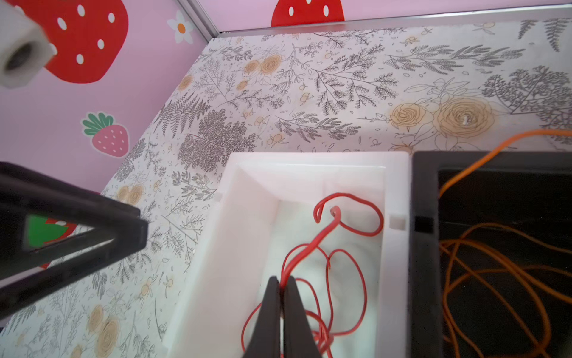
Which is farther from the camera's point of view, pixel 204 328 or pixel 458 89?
pixel 458 89

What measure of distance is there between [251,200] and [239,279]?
61 mm

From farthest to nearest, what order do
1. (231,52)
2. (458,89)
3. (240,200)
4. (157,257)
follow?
(231,52) → (157,257) → (458,89) → (240,200)

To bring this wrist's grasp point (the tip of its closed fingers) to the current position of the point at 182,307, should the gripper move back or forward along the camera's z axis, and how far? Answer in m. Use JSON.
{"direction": "forward", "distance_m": 0.030}

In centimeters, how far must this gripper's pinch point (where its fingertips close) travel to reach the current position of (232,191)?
7.6

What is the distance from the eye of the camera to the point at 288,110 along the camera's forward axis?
0.264m

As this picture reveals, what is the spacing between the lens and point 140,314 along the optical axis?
9.12 inches

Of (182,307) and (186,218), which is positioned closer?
(182,307)

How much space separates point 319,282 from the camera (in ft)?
0.547

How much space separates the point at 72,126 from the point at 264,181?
0.449 meters

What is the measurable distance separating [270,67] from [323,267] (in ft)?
0.928

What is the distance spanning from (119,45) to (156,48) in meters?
0.068

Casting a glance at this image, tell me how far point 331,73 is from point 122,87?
0.435 meters

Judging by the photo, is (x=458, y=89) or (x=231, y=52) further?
(x=231, y=52)

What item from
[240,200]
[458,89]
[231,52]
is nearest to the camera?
[240,200]

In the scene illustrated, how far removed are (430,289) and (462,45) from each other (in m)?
0.232

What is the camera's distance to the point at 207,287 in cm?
13.5

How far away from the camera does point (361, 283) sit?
0.154 metres

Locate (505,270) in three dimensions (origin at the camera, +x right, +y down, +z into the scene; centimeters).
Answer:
(13.7, 5.5, 12.3)

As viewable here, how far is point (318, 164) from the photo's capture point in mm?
132

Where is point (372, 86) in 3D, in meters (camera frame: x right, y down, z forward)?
(0.100, -0.091, 0.223)

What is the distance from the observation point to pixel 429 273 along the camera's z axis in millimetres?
81

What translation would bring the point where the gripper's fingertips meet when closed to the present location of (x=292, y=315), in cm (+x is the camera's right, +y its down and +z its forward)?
(0.5, -0.4, -2.4)

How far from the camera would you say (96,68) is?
15.13 inches

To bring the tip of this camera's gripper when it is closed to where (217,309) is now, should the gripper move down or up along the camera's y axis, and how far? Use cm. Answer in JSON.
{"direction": "down", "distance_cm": 4.0}

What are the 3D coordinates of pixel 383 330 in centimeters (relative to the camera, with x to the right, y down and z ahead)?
(4.2, 6.0, 8.3)

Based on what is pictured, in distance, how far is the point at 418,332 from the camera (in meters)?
0.076
